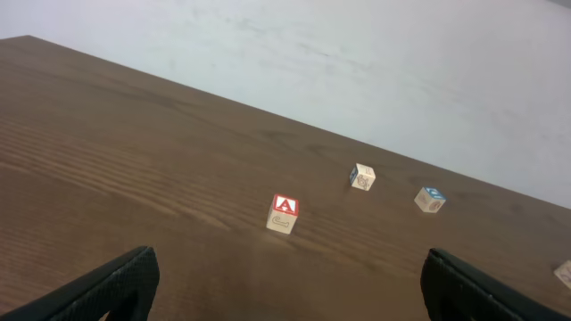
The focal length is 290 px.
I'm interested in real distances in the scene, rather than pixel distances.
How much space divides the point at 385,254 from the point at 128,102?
456mm

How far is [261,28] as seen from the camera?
1.866 ft

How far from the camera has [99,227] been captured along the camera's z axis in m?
0.27

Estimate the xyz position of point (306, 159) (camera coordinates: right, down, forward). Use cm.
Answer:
(3.1, -0.2, 50.0)

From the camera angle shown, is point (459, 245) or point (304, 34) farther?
point (304, 34)

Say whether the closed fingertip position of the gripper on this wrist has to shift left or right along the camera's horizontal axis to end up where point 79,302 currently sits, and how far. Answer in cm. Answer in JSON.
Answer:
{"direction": "left", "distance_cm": 4.4}

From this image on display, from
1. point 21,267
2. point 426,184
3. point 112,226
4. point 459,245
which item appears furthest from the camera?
point 426,184

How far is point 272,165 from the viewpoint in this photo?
1.482 feet

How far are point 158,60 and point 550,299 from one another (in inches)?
30.47

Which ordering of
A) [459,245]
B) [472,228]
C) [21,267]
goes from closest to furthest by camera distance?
[21,267] < [459,245] < [472,228]

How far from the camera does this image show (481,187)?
63.0cm

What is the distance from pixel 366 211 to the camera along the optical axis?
426 mm

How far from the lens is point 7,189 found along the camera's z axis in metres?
0.28

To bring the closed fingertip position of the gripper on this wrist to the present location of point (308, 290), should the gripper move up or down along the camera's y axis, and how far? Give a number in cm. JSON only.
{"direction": "down", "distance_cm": 9.5}

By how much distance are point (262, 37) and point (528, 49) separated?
1.700 feet

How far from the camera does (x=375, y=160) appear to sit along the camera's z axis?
57.8cm

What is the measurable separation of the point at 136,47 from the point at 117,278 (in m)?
0.64

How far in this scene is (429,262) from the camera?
0.09 meters

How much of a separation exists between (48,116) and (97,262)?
25.8 cm

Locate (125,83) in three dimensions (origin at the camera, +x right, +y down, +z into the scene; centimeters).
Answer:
(-29.9, -14.2, 52.9)

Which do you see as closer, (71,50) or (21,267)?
(21,267)

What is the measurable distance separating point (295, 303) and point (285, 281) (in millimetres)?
24

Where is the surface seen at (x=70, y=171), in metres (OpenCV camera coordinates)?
(-0.242, 0.012, 0.318)

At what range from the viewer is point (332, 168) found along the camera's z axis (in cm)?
49.8

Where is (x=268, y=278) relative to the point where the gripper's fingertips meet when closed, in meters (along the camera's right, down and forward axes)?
(-0.019, 0.082, 0.188)

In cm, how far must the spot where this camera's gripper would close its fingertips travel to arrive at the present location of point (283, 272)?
21.6

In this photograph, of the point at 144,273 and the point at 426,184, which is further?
the point at 426,184
